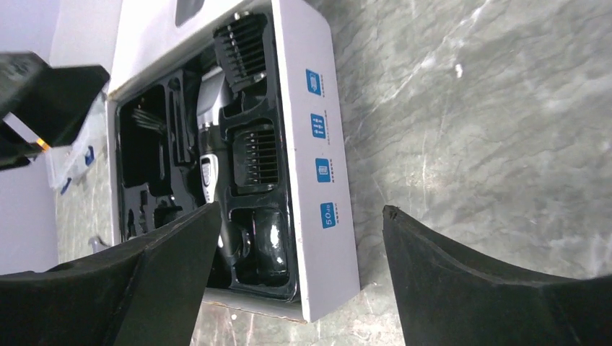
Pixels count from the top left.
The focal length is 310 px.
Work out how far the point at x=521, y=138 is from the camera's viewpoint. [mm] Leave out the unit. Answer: 165
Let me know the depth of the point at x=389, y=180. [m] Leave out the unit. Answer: 0.211
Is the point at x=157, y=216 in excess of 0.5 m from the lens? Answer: No
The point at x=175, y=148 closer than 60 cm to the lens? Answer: Yes
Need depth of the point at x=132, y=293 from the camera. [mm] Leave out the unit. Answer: 78
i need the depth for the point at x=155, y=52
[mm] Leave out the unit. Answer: 285
